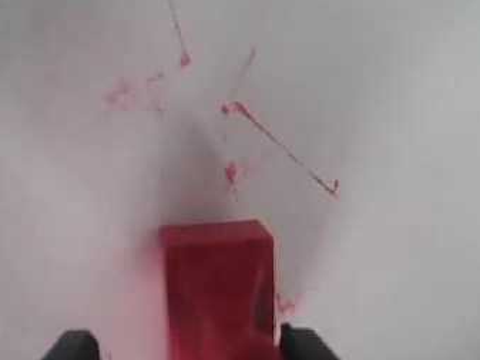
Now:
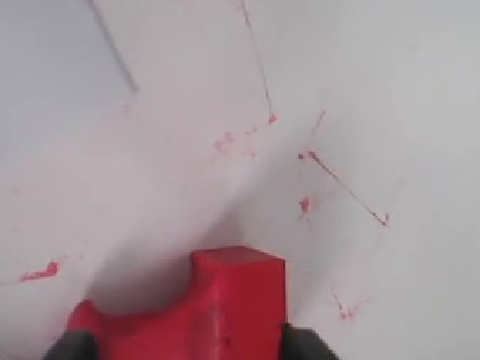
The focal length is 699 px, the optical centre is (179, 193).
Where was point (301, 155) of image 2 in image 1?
[225, 109]
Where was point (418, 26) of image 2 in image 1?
out of view
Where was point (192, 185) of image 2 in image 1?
[77, 152]
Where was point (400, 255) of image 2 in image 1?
[353, 229]
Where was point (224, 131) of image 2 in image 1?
[118, 78]
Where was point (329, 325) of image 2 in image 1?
hidden
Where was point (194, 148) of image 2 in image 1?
[77, 102]
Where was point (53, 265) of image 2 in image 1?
out of view
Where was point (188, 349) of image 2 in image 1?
out of view
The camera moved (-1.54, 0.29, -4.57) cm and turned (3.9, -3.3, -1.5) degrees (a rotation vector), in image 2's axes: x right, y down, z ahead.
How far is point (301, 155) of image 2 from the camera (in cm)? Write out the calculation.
Same point in image 1: (225, 109)
Lens distortion: small
Without the rotation = (225, 109) rotated by (-3.9, 3.3, 1.5) degrees = (267, 158)
Disparity in x = 267 - 301 = -34 px
Pixels from centre = 267 - 179 = 88 px
Depth = (focal length * move right - pixels from centre * move ahead) / disparity = (699 * (-1.54) - 88 * (-4.57)) / (-34) = (-1076.46 - (-402.16)) / (-34) = -674.3 / (-34) = 19.8 cm
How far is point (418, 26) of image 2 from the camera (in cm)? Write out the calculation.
Same point in image 1: out of view, so can't triangulate
Depth by eye ≈ 21.6 cm
